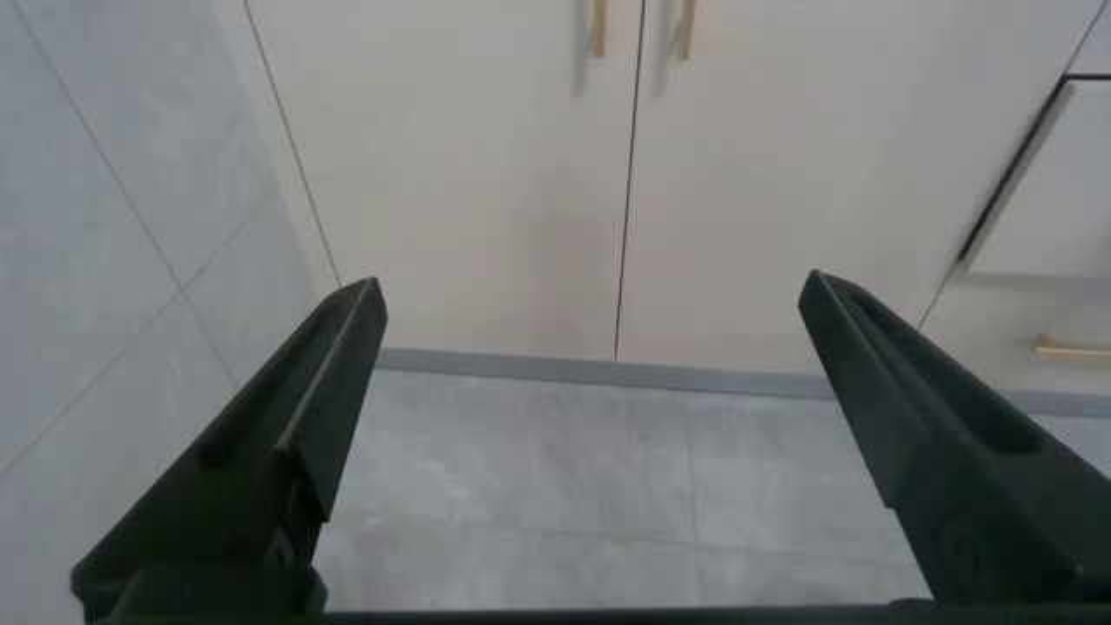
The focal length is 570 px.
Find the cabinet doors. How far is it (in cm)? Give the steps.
Pixel: (471, 157)
Endpoints: (309, 180), (627, 180)
Apparent span = 627 − 309 = 318 px
Physical span ≈ 38.7 cm
Distance from the camera = focal length × physical span ÷ apparent span = 570 × 38.7 ÷ 318 = 69.4 cm
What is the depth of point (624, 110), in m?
0.614
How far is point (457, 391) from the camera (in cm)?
98.1
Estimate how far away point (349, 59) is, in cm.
59.9
